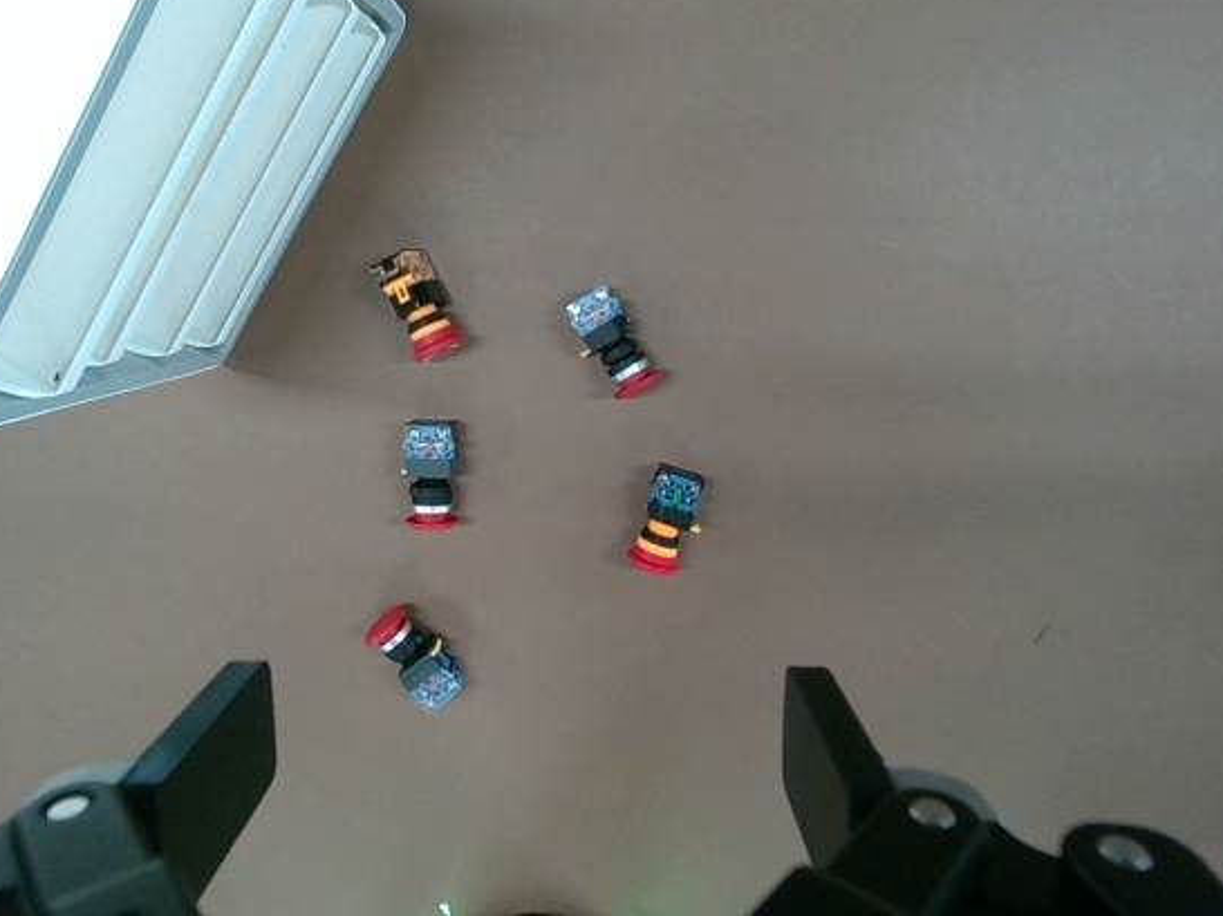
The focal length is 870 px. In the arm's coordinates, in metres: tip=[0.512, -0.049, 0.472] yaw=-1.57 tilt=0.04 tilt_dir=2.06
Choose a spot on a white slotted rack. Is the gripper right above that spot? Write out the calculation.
White slotted rack: pixel (195, 178)
Where the gripper would land: (591, 403)
Error right in the picture ~ -0.205 m
Error up in the picture ~ 0.145 m
Picture right, in the arm's axes = (cos(yaw), sin(yaw)) = (cos(-1.57), sin(-1.57)) = (0.001, -1.000)
Picture up, in the arm's axes = (-sin(yaw), cos(yaw)) = (1.000, 0.001)
Move = error right * picture right + error up * picture up = -0.205 * (0.001, -1.000) + 0.145 * (1.000, 0.001) = (0.145, 0.205) m
Goal = tip + move = (0.512, -0.049) + (0.145, 0.205) = (0.657, 0.156) m
Length of the move = sqrt(0.145**2 + 0.205**2) = 0.251 m
Lined up (within 0.02 m)? 0.251 >= 0.02, so no
